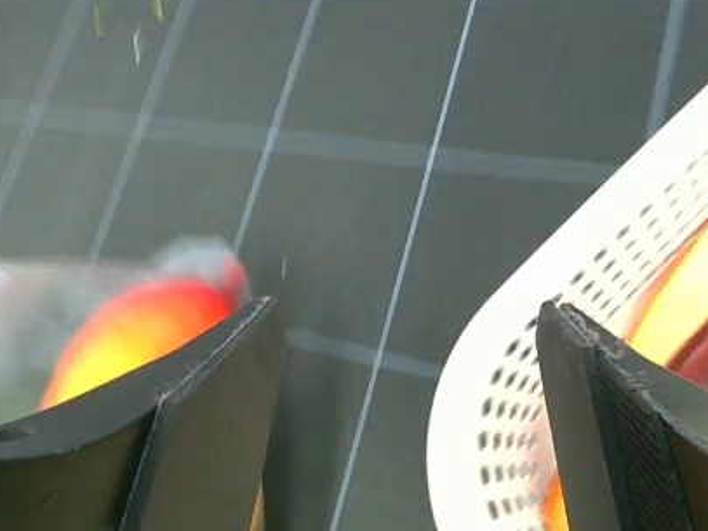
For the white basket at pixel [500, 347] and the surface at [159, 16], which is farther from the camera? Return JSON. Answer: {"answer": "surface at [159, 16]"}
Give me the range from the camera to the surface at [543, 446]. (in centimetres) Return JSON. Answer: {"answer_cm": 27.3}
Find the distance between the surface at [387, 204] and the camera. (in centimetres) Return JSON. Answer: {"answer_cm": 36.2}
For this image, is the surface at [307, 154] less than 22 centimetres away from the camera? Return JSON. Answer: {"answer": false}
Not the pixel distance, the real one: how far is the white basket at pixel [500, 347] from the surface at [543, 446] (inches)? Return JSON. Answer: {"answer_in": 2.7}
